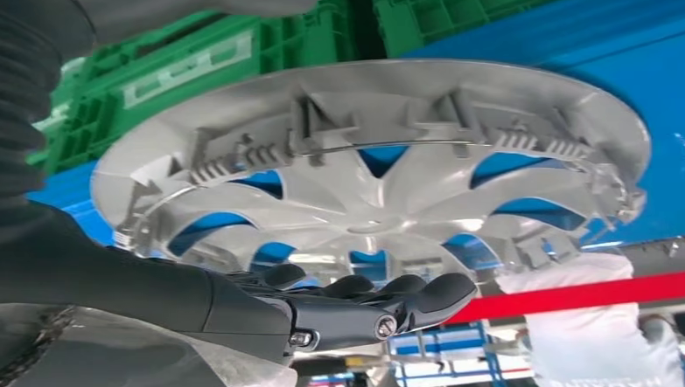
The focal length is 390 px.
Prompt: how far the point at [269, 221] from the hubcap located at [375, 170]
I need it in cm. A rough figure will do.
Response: 12

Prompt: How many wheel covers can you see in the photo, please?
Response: Just one

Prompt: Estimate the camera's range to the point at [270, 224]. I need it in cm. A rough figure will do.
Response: 37

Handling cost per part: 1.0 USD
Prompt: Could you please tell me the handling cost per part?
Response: The handling cost is 1.0 USD per part.

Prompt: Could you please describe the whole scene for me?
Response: A black robotic hand is reaching up beside a silver-grey plastic wheel cover, whose clipped inner side faces the camera. Behind it are a blue surface and green plastic crates, with a red strip and some blue frames lower down. The setting looks like a workshop or industrial space.

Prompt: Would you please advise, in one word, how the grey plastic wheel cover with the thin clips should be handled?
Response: Gently

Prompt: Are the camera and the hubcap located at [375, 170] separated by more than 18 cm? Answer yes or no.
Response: Yes

